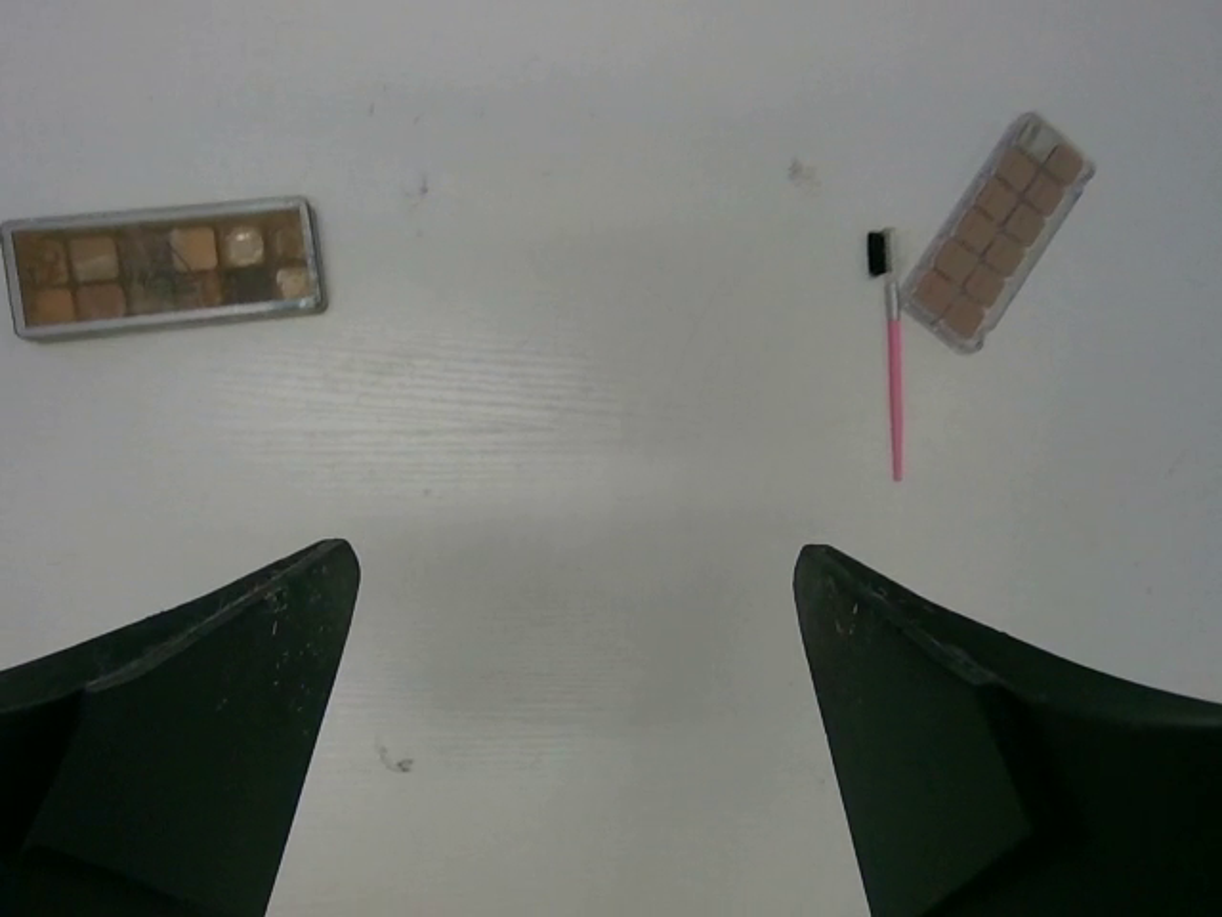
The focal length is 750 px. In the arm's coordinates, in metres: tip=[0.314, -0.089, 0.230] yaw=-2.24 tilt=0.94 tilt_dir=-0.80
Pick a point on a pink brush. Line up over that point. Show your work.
Pink brush: at (881, 266)
Going straight down, the gripper lands at: (510, 525)
Offset right in the picture ≈ 0.190 m
Offset up in the picture ≈ 0.136 m
Picture right, in the arm's axes = (cos(yaw), sin(yaw)) = (cos(-2.24), sin(-2.24)) = (-0.620, -0.784)
Picture up, in the arm's axes = (-sin(yaw), cos(yaw)) = (0.784, -0.620)
Move = offset right · picture right + offset up · picture up = 0.190 · (-0.620, -0.784) + 0.136 · (0.784, -0.620) = (-0.011, -0.233) m
Goal = tip + move = (0.314, -0.089) + (-0.011, -0.233) = (0.303, -0.322) m
Distance to move = √((-0.011)² + (-0.233)²) = 0.233 m
Lined up before moving (within 0.02 m)? 0.233 ≥ 0.02, so no
